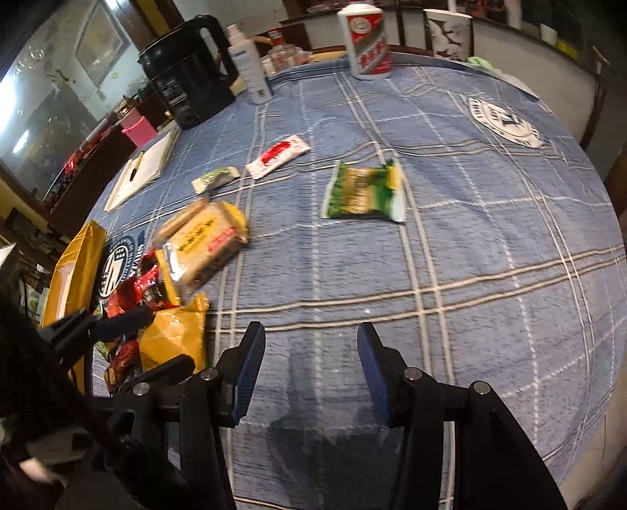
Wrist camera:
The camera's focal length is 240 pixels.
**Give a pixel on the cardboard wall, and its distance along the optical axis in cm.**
I don't see any cardboard wall in this image.

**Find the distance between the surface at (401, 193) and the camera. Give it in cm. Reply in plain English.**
The range from the camera to the surface at (401, 193) is 17.8 cm.

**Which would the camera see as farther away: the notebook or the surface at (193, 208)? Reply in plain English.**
Of the notebook and the surface at (193, 208), the camera is farther from the notebook.

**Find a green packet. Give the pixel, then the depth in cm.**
(364, 192), 18.0 cm

